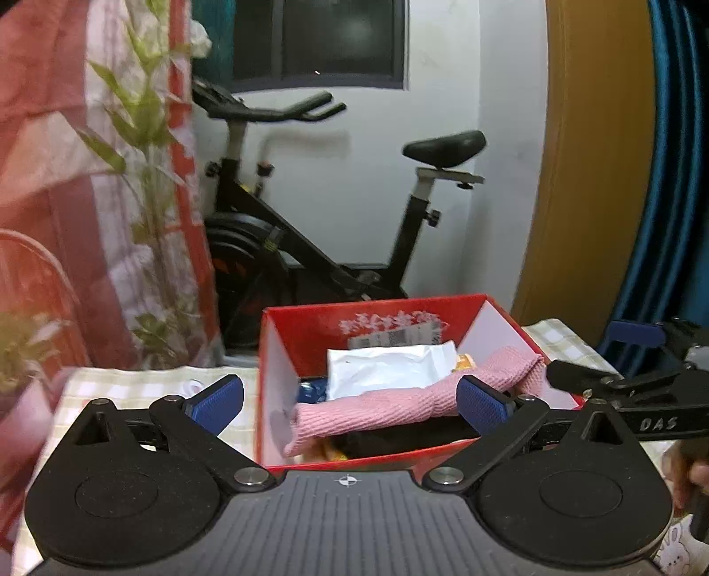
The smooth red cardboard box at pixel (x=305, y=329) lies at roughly 42.3 centimeters from the camera.
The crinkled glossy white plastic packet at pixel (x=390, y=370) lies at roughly 38.4 centimeters from the camera.
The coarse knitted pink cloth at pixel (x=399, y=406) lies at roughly 27.9 centimeters from the camera.
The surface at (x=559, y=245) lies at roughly 63.4 centimeters from the camera.
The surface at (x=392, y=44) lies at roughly 102.4 centimeters from the camera.
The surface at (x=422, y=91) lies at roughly 101.4 centimeters from the camera.
